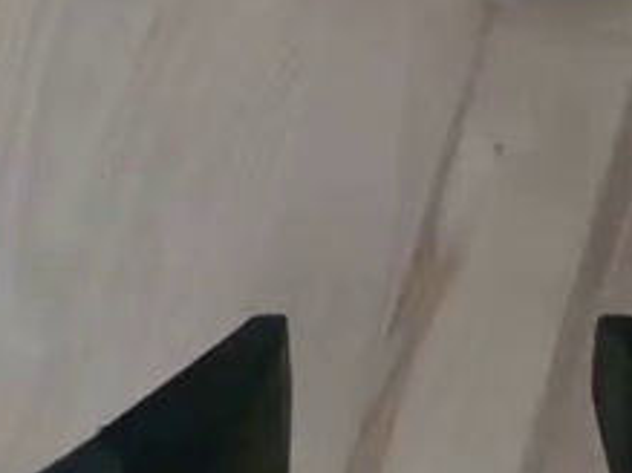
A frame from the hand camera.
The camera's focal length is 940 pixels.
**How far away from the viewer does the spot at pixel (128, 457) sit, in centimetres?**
about 7.3 centimetres

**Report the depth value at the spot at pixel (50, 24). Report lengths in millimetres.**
about 277 millimetres

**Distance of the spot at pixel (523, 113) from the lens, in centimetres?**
about 26.9 centimetres

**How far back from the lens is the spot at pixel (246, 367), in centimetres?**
about 9.2 centimetres

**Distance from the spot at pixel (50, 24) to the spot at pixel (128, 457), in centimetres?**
about 22.8 centimetres

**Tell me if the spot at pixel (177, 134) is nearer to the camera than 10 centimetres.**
nope

